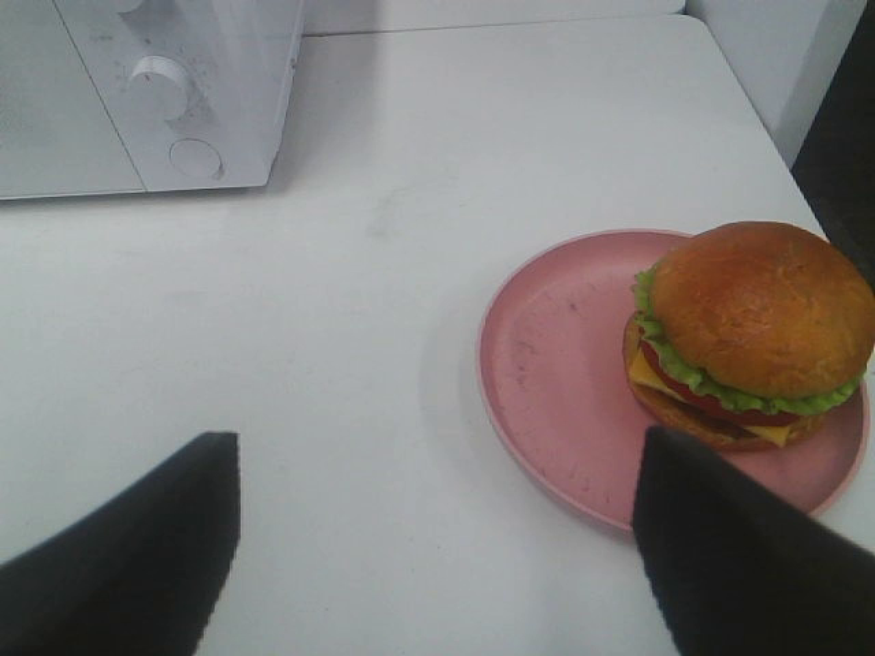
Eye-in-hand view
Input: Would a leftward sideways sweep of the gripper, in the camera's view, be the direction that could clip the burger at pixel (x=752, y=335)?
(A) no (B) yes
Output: A
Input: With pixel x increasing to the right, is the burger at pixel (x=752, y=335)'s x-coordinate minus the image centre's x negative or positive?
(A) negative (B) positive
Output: B
